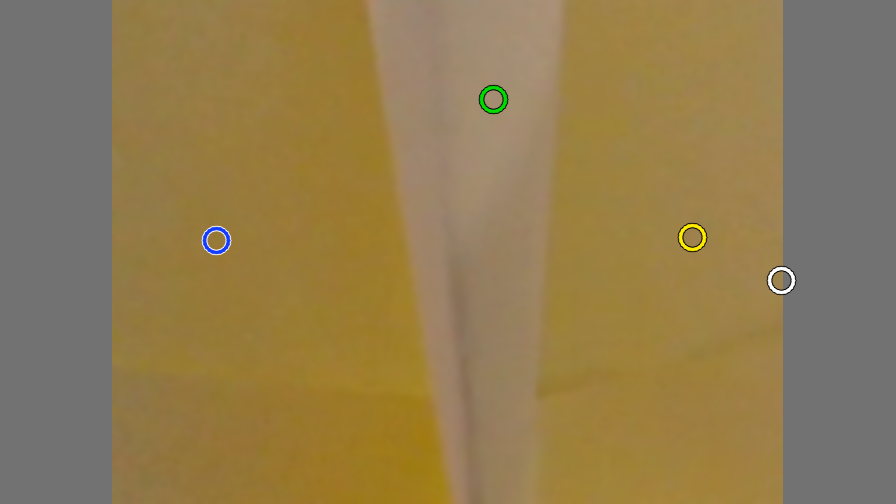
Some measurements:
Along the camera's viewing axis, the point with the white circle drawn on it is 10.1 cm out.
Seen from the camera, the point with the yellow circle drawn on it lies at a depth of 9.9 cm.
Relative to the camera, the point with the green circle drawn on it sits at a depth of 9.4 cm.
